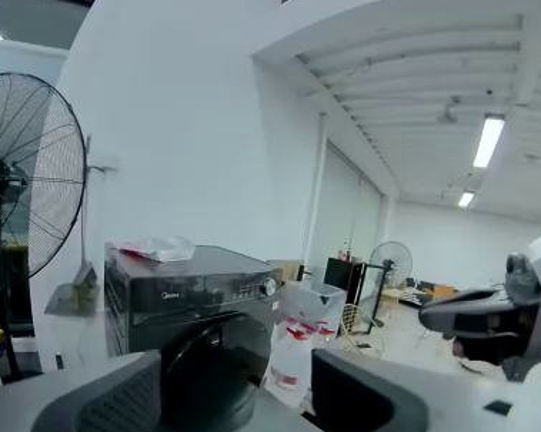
- Point to any machine. Answer in JSON.
- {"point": [196, 307]}
- Is the surface at 184,203 further back in the scene than the surface at 341,124? Answer in JSON.
- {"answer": false}
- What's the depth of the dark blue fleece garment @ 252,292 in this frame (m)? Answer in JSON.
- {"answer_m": null}
